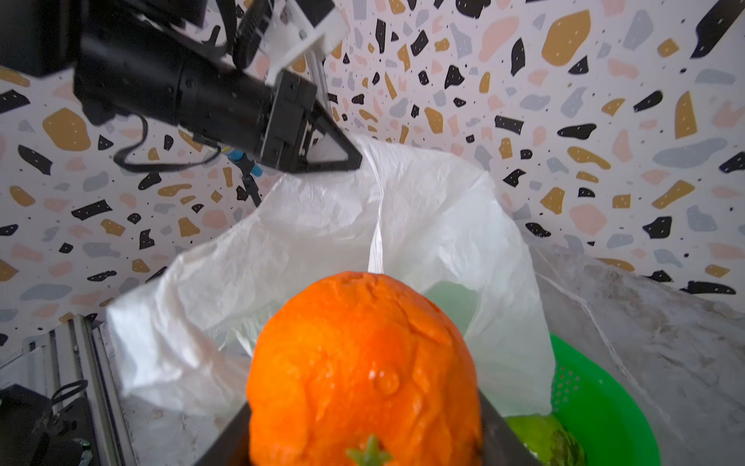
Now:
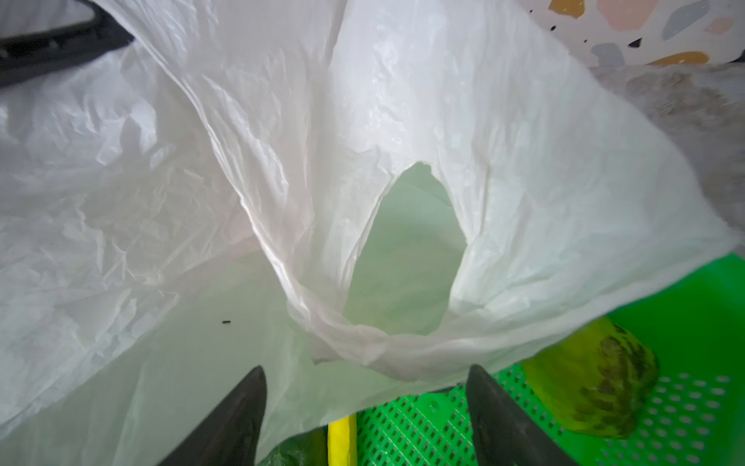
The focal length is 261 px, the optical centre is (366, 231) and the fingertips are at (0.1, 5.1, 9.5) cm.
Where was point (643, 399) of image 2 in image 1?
out of view
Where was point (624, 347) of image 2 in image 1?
[566, 439]
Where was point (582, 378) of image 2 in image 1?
[540, 454]
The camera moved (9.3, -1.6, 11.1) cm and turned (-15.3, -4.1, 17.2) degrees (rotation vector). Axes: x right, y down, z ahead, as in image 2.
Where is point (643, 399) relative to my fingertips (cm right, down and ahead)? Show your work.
Same point in image 1: out of view, so can't triangulate
Depth ≈ 16.2 cm
Right of the camera ≈ 17.2 cm
Down from the camera ≈ 9.7 cm
From the fingertips = (right, down, depth) - fingertips = (17.2, 9.7, 16.2) - (0.1, 5.1, 9.5) = (17.1, 4.6, 6.7) cm
Between the fingers? no
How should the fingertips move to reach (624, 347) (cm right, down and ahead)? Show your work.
Same point in image 1: (566, 439)
Lens distortion: small, but non-square pixels can throw off triangulation
Depth ≈ 16.2 cm
Right of the camera ≈ 16.0 cm
Down from the camera ≈ 6.7 cm
From the fingertips = (right, down, depth) - fingertips = (16.0, 6.7, 16.2) - (0.1, 5.1, 9.5) = (15.9, 1.6, 6.7) cm
Between the fingers? no
